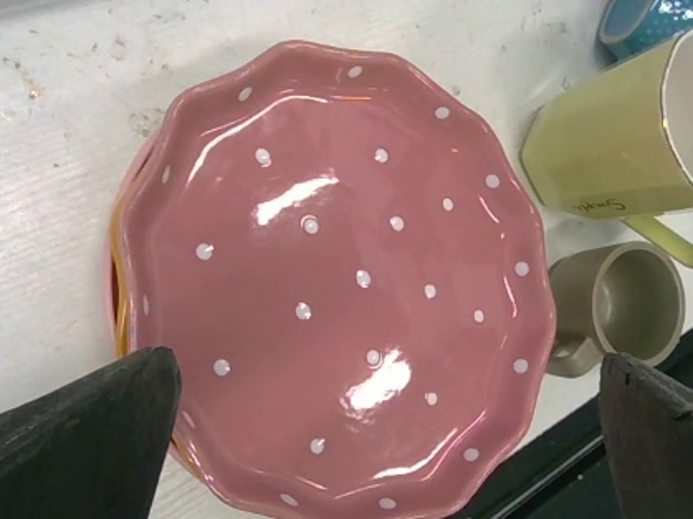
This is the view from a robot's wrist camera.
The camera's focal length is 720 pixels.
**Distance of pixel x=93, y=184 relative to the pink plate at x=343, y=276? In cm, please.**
11.0

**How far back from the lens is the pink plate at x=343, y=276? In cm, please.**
29.6

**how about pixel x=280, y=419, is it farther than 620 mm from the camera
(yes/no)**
No.

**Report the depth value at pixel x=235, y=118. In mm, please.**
281

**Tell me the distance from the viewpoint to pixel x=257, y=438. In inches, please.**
10.5

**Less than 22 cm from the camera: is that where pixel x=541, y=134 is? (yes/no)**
No.

